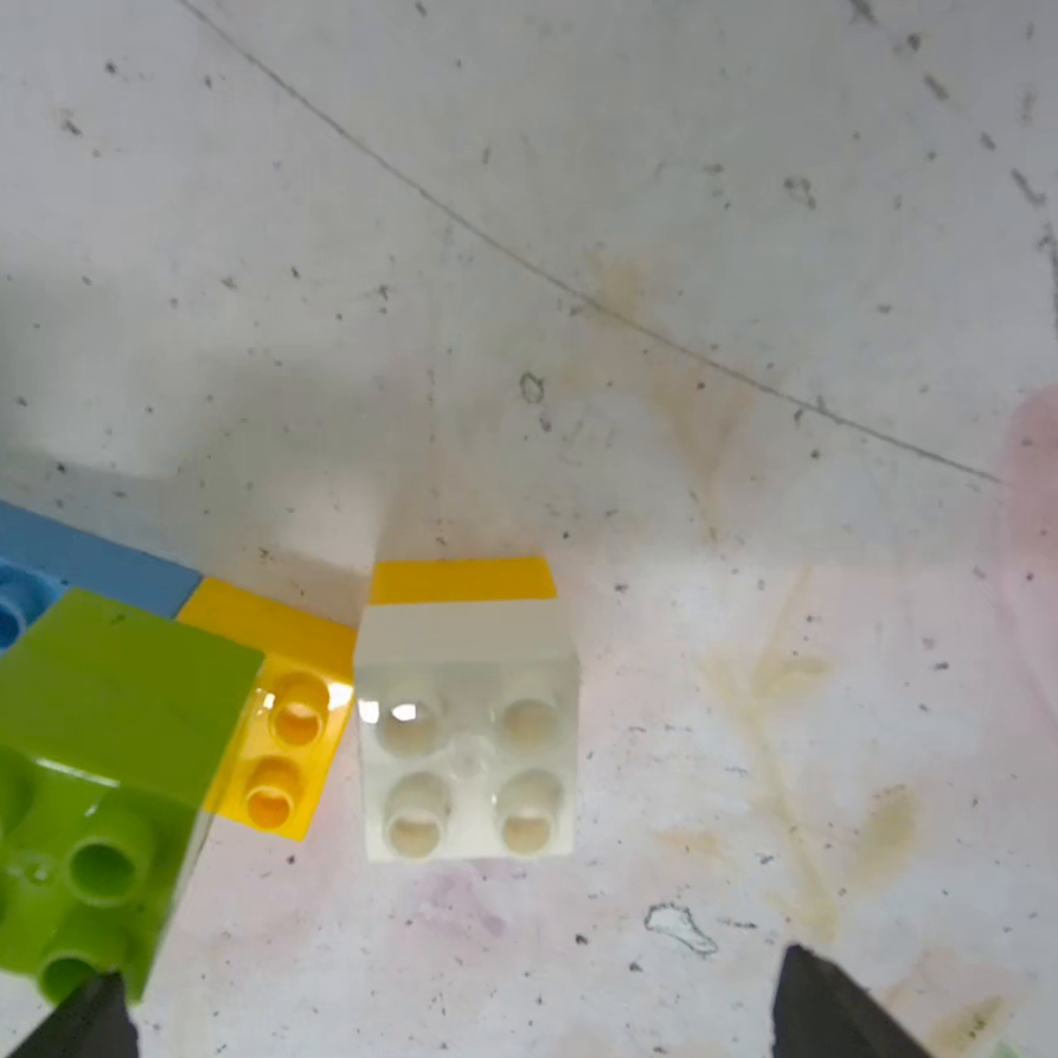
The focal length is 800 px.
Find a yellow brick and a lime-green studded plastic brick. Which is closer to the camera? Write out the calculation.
Yellow brick: at (410, 582), depth ≈ 13.8 cm
Lime-green studded plastic brick: at (78, 755), depth ≈ 9.4 cm
Comparison: 9.4 < 13.8
Closer: lime-green studded plastic brick
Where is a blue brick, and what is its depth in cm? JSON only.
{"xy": [31, 557], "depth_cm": 12.6}
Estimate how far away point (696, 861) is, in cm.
16.9
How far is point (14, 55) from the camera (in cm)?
12.1
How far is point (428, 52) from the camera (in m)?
0.122
